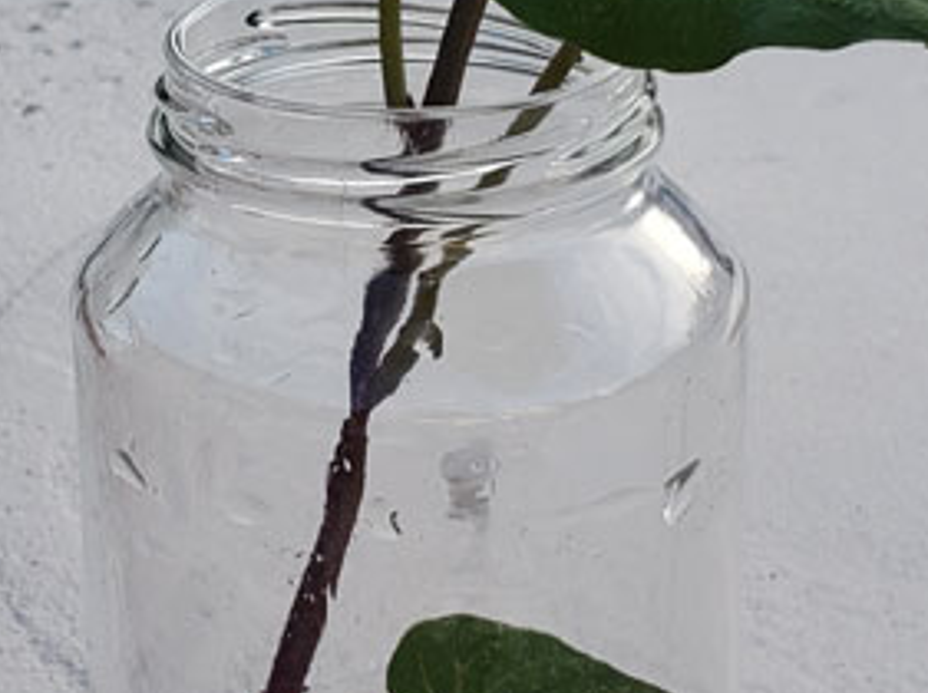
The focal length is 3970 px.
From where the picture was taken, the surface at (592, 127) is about 51.1 cm away.
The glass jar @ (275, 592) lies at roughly 54.7 cm from the camera.
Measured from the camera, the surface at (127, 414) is 54.6 cm away.
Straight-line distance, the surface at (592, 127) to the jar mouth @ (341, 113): 3.4 cm.
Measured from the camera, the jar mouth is 49.8 cm away.
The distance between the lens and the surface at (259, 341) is 53.0 cm.
